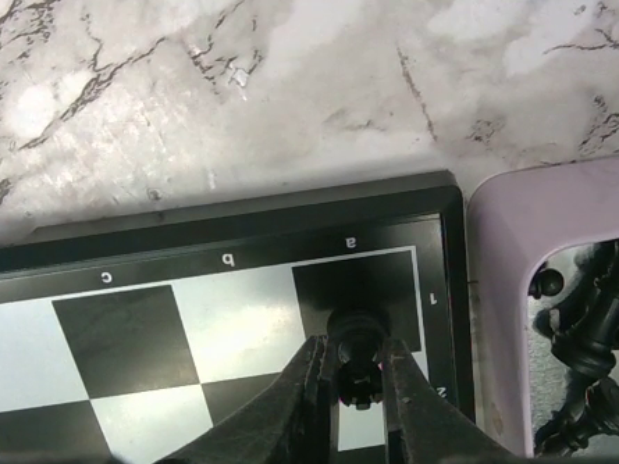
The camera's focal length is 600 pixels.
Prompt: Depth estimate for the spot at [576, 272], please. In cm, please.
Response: 17.4 cm

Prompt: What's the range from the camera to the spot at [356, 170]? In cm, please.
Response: 16.7 cm

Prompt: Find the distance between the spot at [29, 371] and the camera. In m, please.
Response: 0.172 m

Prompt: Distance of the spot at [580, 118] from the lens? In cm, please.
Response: 15.9 cm

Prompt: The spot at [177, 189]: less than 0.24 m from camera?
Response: yes

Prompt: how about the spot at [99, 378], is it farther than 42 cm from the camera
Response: no

